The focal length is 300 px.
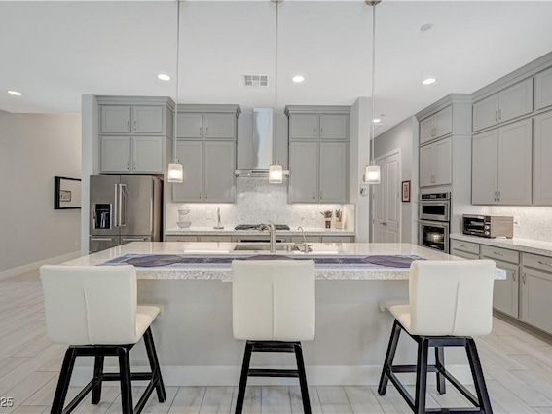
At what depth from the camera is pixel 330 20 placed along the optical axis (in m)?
2.51

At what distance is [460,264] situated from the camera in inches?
64.6

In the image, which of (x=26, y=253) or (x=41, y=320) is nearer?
(x=41, y=320)

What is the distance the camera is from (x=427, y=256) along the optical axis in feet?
7.71

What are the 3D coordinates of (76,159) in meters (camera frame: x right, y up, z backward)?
(-4.61, 1.10, -6.77)

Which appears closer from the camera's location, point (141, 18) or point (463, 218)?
point (141, 18)

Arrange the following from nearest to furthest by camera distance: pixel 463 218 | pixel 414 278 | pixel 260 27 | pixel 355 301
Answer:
pixel 414 278 < pixel 355 301 < pixel 260 27 < pixel 463 218

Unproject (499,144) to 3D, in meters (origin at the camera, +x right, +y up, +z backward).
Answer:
(2.79, 0.78, -3.78)

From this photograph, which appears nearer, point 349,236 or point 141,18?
point 141,18

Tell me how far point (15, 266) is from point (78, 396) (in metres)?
5.10

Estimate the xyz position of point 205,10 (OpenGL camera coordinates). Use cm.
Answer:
(-56, 158, -238)

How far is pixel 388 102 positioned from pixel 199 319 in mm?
4014

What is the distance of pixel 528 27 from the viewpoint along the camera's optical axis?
261 centimetres

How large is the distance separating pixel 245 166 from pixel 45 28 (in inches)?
116

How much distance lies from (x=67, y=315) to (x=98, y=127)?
359 cm

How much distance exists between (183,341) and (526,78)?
4400mm

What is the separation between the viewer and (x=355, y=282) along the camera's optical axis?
2.17 m

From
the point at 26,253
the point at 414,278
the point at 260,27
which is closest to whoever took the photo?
the point at 414,278

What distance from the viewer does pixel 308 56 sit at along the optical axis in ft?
10.1

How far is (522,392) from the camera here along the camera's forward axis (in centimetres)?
220

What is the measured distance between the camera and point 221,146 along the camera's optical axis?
185 inches

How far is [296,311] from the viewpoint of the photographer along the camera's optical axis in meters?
1.64

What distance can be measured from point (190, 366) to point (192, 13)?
2.75m
